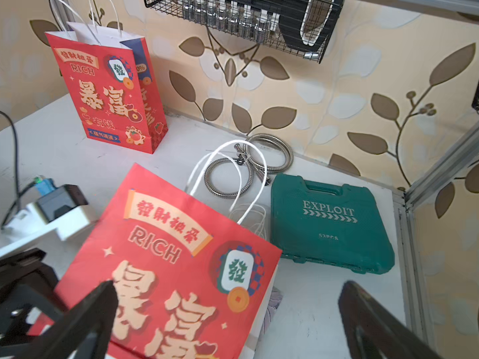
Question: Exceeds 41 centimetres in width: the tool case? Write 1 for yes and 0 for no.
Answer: 0

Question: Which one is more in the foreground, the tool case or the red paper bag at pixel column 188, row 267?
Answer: The red paper bag

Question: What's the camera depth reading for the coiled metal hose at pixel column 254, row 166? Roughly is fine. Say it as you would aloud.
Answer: Sixty-one centimetres

